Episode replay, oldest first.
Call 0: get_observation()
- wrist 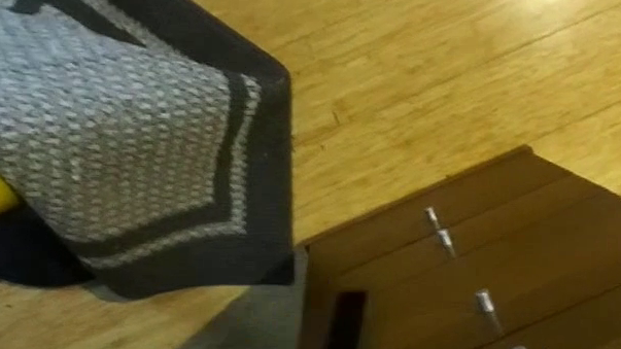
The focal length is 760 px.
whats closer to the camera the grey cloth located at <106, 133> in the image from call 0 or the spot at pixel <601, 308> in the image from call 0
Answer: spot at pixel <601, 308> in the image from call 0
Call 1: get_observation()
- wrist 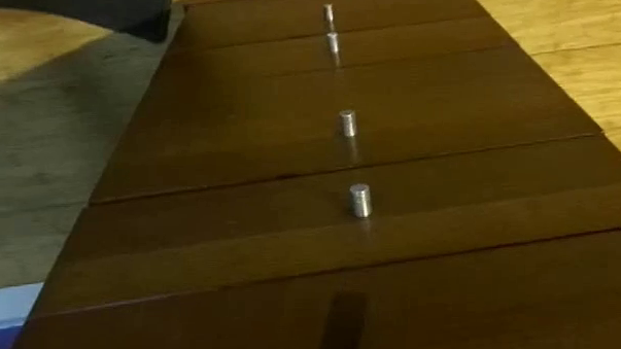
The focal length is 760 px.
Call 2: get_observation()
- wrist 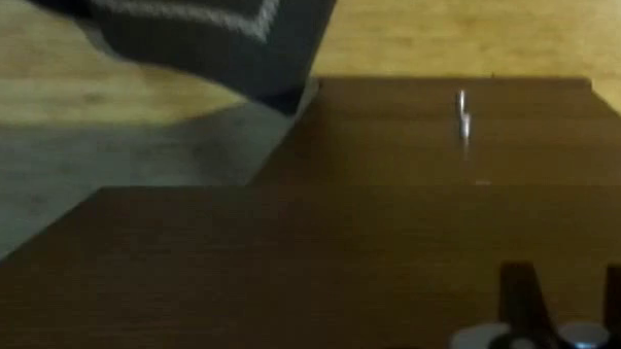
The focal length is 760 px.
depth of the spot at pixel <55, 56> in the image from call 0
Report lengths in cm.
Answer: 97.1
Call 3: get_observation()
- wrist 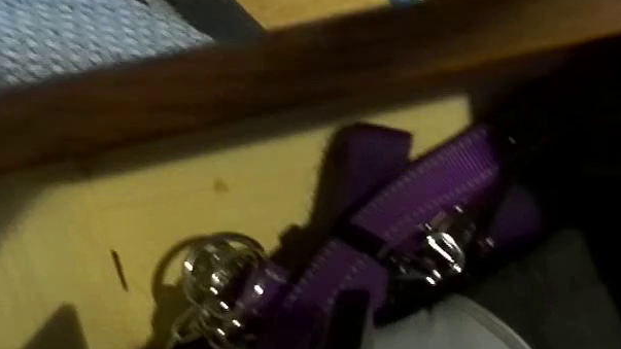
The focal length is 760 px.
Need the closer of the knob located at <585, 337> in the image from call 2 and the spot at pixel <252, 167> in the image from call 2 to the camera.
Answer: knob located at <585, 337> in the image from call 2
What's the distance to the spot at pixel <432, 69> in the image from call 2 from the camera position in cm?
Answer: 104.4
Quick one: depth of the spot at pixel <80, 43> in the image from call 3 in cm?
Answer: 92.8
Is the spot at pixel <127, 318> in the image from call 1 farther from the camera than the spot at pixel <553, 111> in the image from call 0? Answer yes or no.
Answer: No
